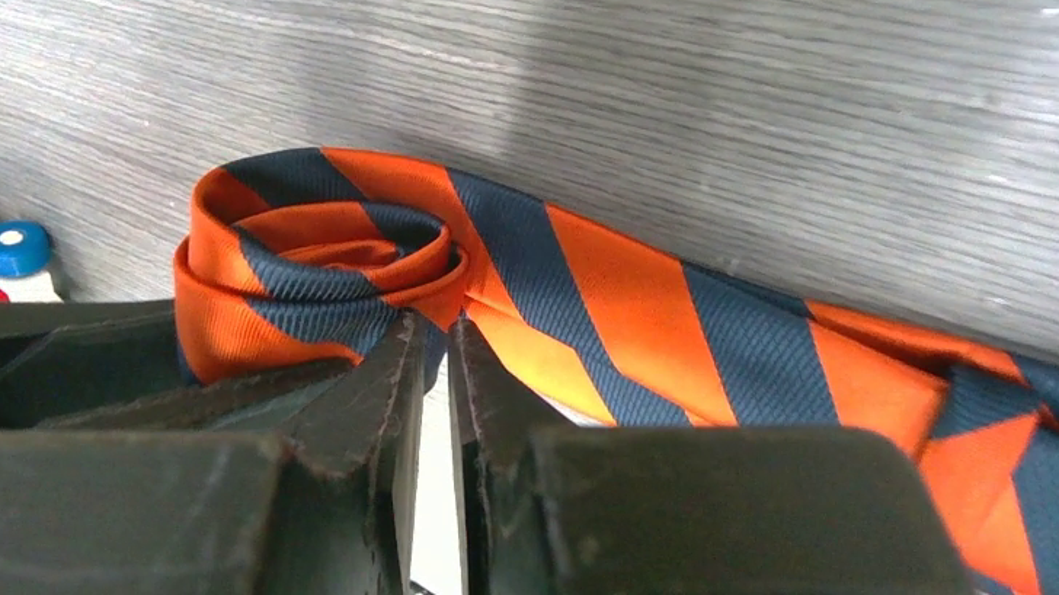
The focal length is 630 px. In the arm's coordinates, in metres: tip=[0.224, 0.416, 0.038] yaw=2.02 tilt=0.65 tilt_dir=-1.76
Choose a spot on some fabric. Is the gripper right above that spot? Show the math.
Fabric: at (344, 237)
Spot straight below the gripper: (484, 281)
Offset right in the picture ≈ -0.018 m
Offset up in the picture ≈ 0.023 m
Picture right, in the arm's axes = (cos(yaw), sin(yaw)) = (cos(2.02), sin(2.02)) = (-0.434, 0.901)
Picture up, in the arm's axes = (-sin(yaw), cos(yaw)) = (-0.901, -0.434)
Move = offset right × picture right + offset up × picture up = -0.018 × (-0.434, 0.901) + 0.023 × (-0.901, -0.434) = (-0.013, -0.026) m
Goal = tip + move = (0.224, 0.416) + (-0.013, -0.026) = (0.211, 0.390) m
Distance to move = √((-0.013)² + (-0.026)²) = 0.029 m
Lined up (within 0.02 m)? 0.029 ≥ 0.02, so no
